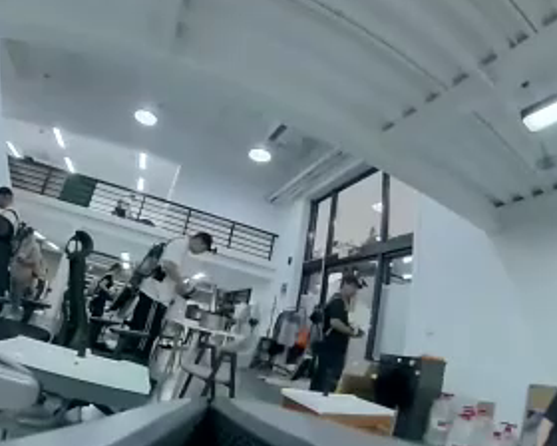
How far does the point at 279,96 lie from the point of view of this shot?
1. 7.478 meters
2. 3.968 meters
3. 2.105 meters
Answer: 3
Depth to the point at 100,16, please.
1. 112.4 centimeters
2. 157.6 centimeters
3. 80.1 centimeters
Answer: 2
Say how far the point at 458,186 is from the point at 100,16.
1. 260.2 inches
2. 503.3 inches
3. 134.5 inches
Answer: 3
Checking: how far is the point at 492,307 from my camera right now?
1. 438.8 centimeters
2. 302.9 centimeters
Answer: 2
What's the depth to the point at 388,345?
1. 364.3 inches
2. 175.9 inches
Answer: 2
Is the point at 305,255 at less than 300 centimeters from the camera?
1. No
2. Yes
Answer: 1
